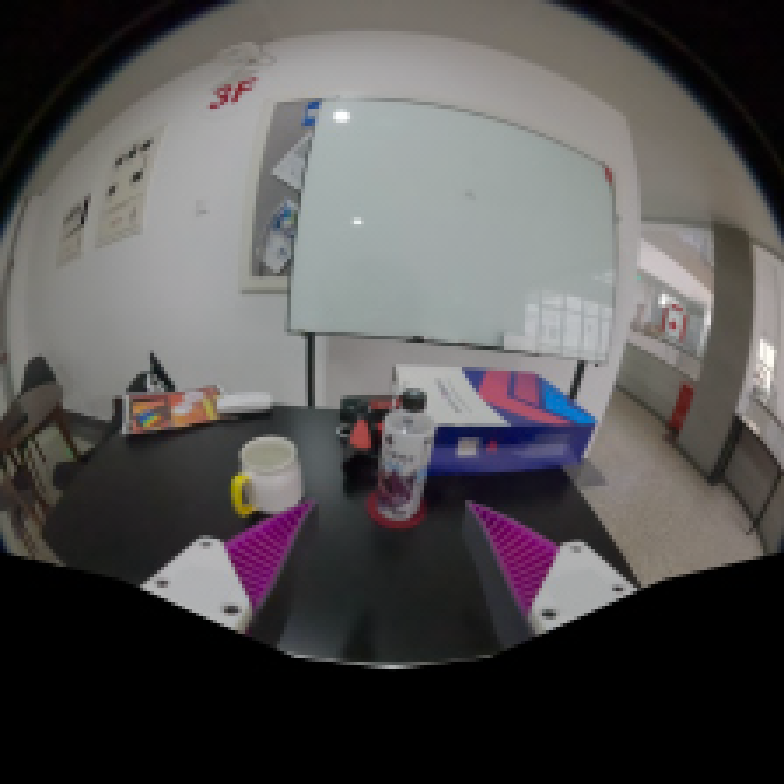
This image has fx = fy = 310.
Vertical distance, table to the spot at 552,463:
0.7 inches
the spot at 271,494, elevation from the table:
1.8 inches
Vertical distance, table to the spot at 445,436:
3.1 inches
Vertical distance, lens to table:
13.3 inches
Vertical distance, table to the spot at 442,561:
0.0 inches
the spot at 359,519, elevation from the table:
0.0 inches
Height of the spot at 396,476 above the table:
3.6 inches
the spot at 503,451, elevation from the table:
1.9 inches
